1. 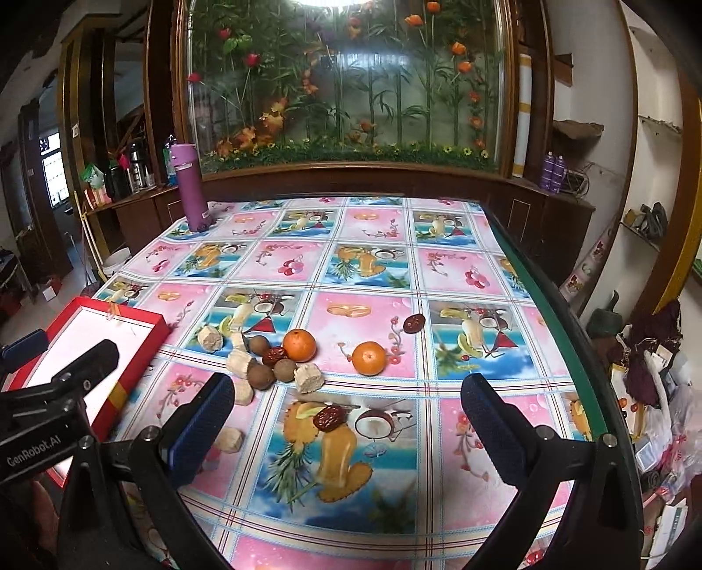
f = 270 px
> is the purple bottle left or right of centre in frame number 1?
Left.
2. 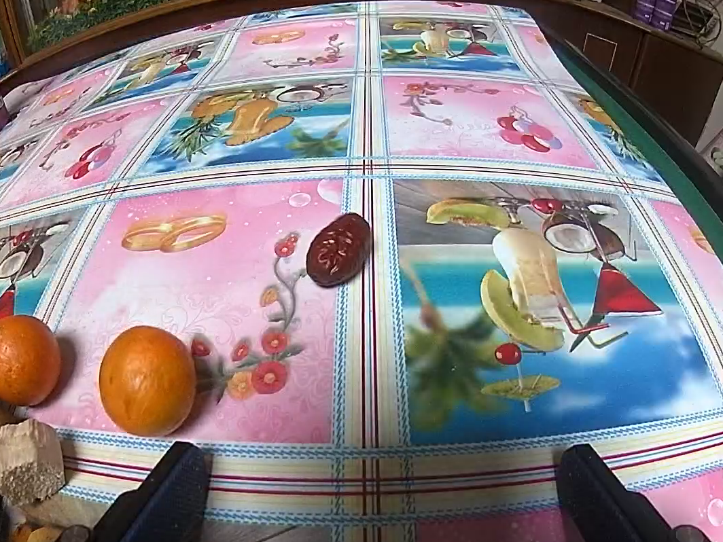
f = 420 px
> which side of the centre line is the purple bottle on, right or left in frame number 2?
Right.
